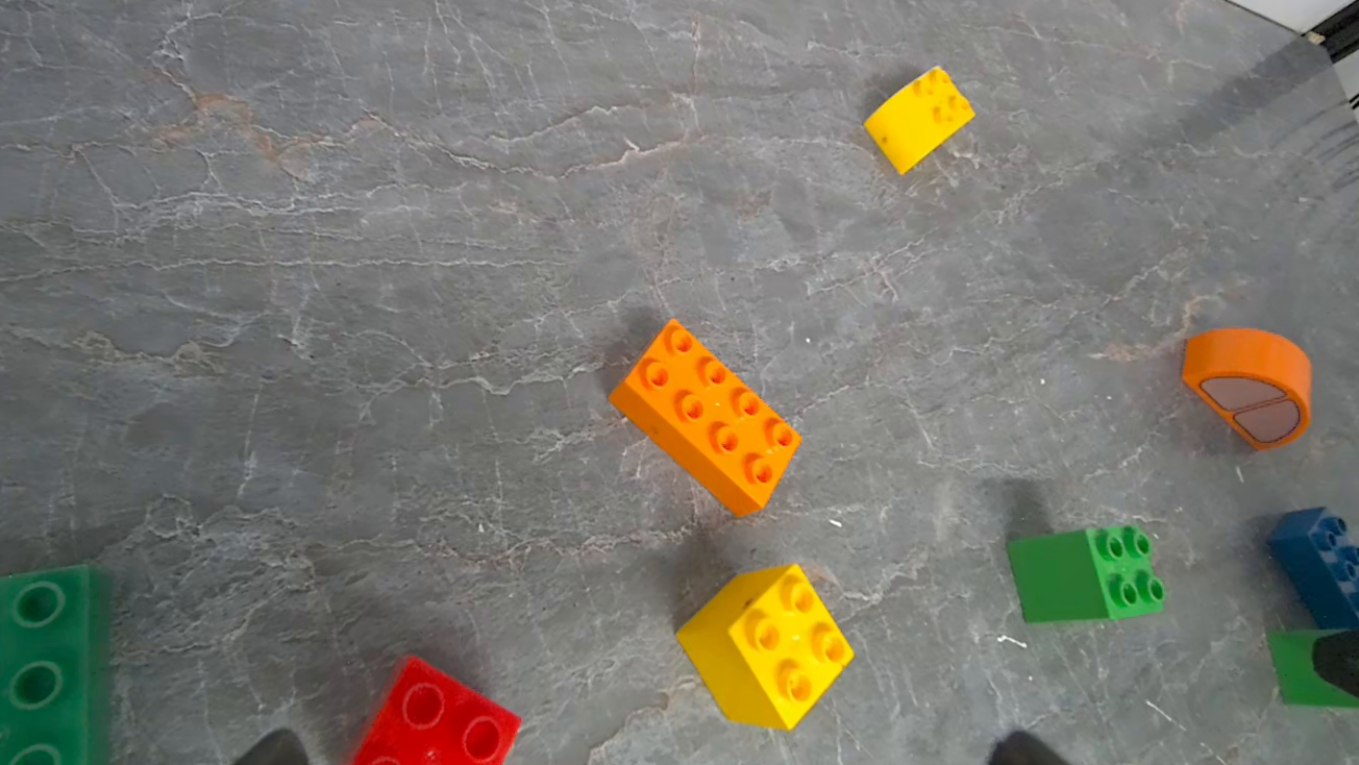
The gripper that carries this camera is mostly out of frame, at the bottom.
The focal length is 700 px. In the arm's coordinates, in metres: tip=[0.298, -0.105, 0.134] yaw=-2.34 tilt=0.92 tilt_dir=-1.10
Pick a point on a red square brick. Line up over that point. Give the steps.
Red square brick: at (428, 761)
Spot straight below the gripper: (509, 714)
Offset right in the picture ≈ -0.018 m
Offset up in the picture ≈ -0.009 m
Picture right, in the arm's axes = (cos(yaw), sin(yaw)) = (cos(-2.34), sin(-2.34)) = (-0.696, -0.718)
Picture up, in the arm's axes = (-sin(yaw), cos(yaw)) = (0.718, -0.696)
Move = offset right × picture right + offset up × picture up = -0.018 × (-0.696, -0.718) + (-0.009) × (0.718, -0.696) = (0.006, 0.019) m
Target = tip + move = (0.298, -0.105) + (0.006, 0.019) = (0.304, -0.086) m
Distance to move = √(0.006² + 0.019²) = 0.01992 m
Already lined up (within 0.02 m)? 0.01992 < 0.02, so yes
